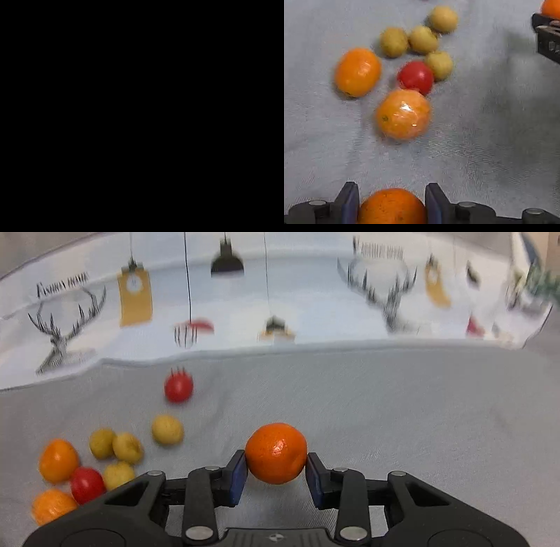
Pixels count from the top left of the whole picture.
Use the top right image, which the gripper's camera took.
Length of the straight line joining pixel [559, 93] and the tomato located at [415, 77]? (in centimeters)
13.4
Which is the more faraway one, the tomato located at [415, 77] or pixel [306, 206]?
tomato located at [415, 77]
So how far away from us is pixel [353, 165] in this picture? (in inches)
8.5
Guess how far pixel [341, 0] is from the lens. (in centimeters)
30.7
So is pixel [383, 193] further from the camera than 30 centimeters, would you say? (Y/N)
N
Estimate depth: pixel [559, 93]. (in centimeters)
26.6
